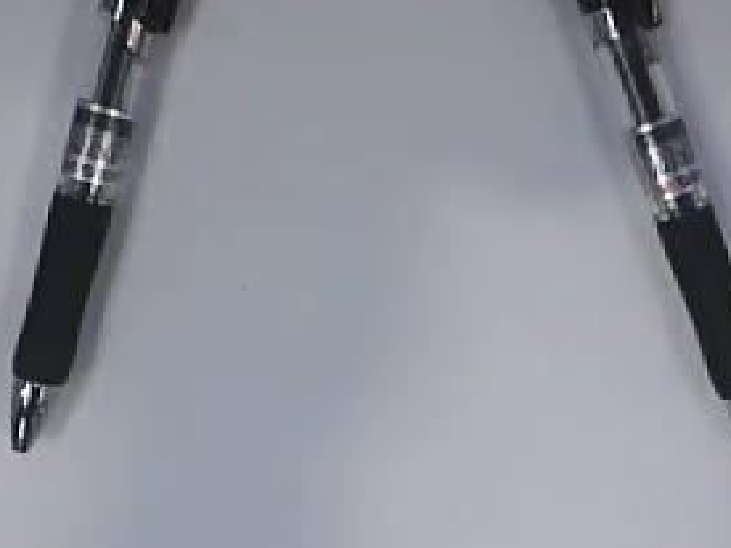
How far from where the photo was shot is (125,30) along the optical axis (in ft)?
0.854

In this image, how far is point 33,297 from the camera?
0.879ft

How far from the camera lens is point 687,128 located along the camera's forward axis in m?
0.258

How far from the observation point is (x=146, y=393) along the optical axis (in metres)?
0.275

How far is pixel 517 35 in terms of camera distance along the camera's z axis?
0.856 ft

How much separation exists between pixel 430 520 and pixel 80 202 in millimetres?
96

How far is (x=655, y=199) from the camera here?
0.255 metres

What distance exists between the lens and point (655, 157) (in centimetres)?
25.2

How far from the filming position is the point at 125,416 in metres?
0.276

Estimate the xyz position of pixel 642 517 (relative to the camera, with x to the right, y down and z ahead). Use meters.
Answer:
(0.058, 0.051, 0.267)

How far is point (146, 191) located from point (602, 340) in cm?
9.8

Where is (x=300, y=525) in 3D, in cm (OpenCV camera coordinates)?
(-1.4, 5.4, 27.5)

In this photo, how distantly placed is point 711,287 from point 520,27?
64 mm

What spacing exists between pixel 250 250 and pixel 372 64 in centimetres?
4.5

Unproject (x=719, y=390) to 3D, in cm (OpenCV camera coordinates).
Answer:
(7.1, 2.3, 25.8)

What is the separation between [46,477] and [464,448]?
3.51 inches

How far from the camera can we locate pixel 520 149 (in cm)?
26.3

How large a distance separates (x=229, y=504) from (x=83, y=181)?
73 millimetres
